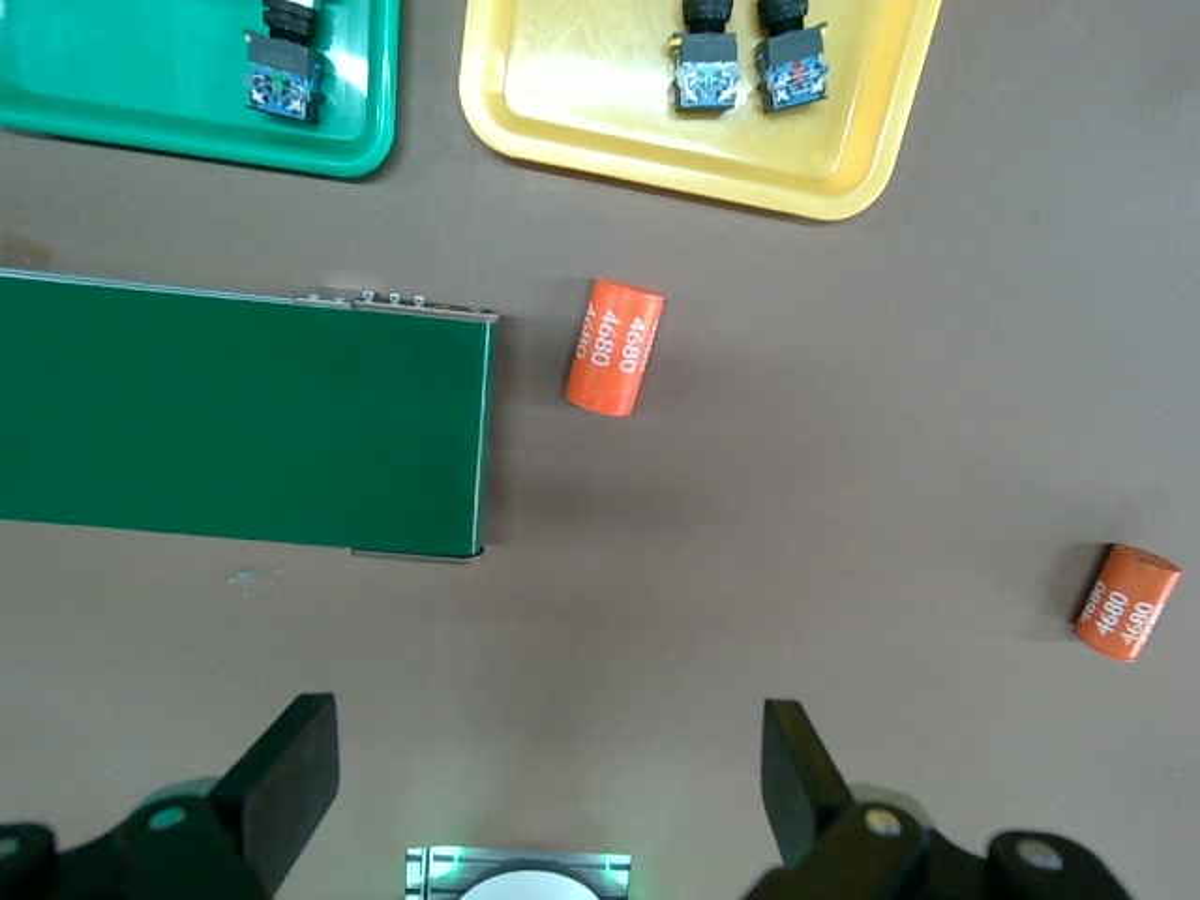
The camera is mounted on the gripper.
The orange cylinder — how wide is it in reality? -> 4.6 centimeters
How far does the orange cylinder lie from the point of view of this shot? -> 45.9 centimeters
Between the orange cylinder at (615, 349) and the conveyor belt at (246, 415), how far is it? -> 22.5 centimeters
Give me a length estimate for the orange cylinder. -> 8.1 centimeters
